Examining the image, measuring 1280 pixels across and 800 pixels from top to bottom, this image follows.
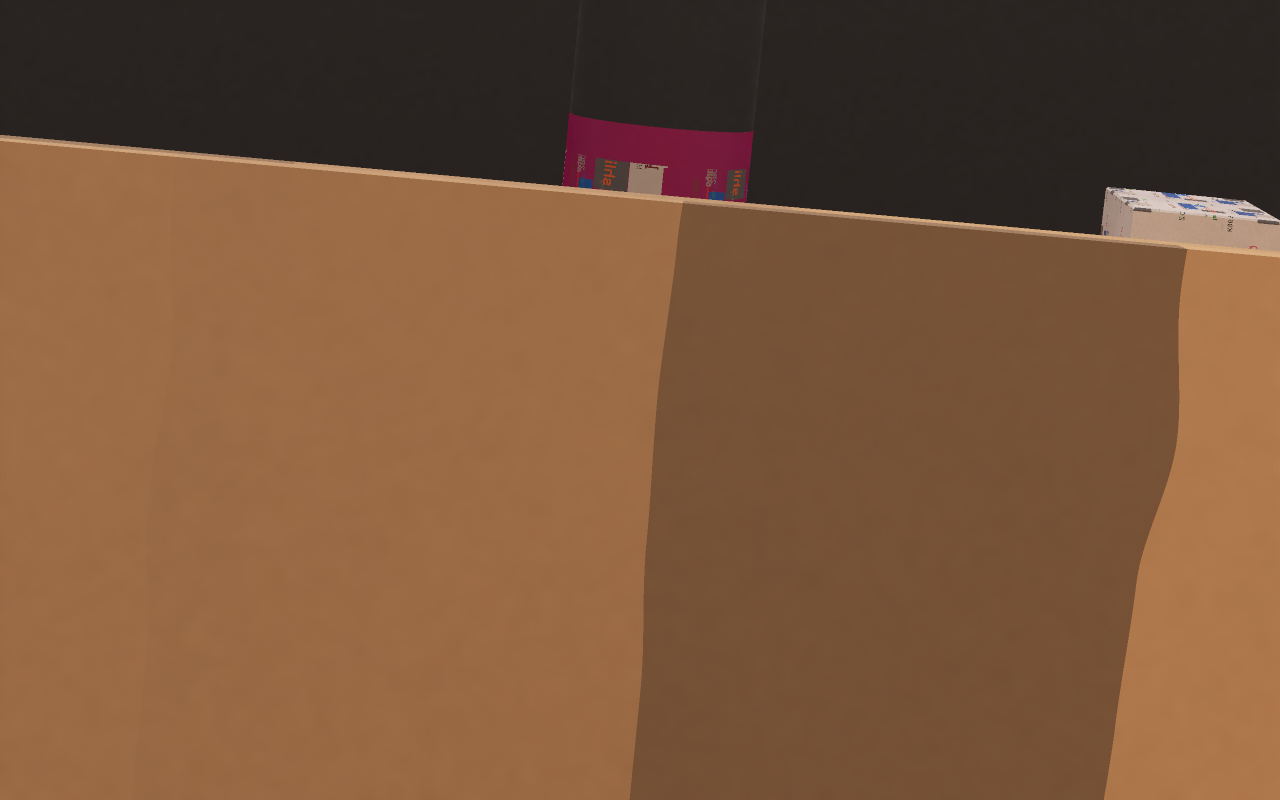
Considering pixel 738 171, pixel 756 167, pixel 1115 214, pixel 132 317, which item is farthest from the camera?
pixel 756 167

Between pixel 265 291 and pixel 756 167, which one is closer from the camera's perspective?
pixel 265 291

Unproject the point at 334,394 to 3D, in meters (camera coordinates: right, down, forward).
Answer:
(-0.092, -0.002, 0.986)

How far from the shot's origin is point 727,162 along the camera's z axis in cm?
153.3

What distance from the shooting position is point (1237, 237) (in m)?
1.325

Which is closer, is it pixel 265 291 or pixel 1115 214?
pixel 265 291

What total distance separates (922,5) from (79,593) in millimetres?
1151

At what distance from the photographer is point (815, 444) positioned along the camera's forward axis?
0.998 meters

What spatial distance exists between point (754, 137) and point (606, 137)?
21.05 inches

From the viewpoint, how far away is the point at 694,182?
1524mm

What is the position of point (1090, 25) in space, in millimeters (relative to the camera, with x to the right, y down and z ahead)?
(282, -235, 2054)

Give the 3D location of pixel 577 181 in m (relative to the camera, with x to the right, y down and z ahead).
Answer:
(-0.029, -0.103, 1.541)

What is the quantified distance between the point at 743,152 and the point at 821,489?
1.843 ft

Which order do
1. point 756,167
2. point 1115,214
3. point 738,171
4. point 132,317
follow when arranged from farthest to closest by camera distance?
point 756,167
point 738,171
point 1115,214
point 132,317

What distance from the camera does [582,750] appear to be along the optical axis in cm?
100.8

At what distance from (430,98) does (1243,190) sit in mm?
517

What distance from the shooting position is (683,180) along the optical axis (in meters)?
1.522

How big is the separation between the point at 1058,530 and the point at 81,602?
0.979 ft

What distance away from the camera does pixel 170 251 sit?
976mm

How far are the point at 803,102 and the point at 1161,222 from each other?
0.742 m

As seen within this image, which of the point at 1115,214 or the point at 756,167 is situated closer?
the point at 1115,214

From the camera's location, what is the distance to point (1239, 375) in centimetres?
100.4

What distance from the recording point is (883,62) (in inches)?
80.68
